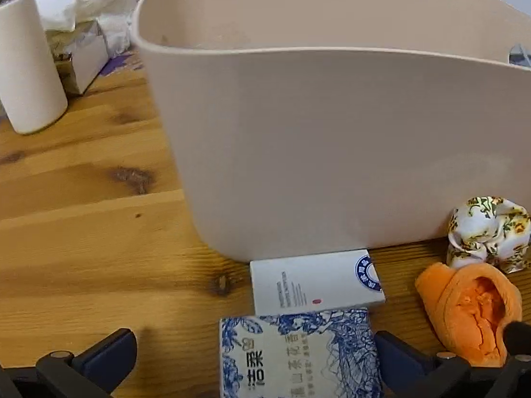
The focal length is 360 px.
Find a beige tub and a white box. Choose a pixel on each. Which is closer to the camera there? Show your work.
Beige tub: at (350, 126), depth ≈ 10.9 cm
White box: at (316, 287), depth ≈ 16.1 cm
Comparison: 10.9 < 16.1
Closer: beige tub
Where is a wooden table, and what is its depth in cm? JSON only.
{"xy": [62, 232], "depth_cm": 20.8}
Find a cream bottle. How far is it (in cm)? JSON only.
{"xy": [16, 64], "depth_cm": 23.3}
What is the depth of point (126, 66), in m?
0.367
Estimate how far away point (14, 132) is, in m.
0.299
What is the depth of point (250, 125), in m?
0.107
